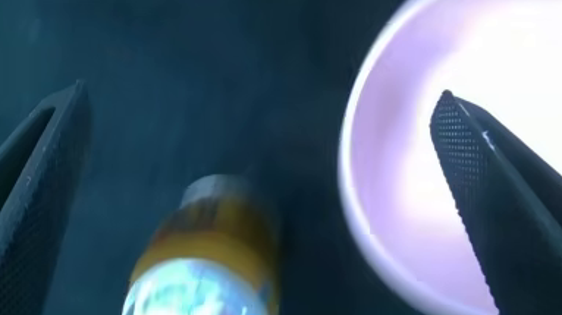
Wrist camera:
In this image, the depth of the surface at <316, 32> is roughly 24.1 centimeters.
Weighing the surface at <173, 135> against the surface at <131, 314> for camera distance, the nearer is the surface at <131, 314>.
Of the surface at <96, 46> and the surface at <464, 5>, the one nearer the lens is the surface at <464, 5>.
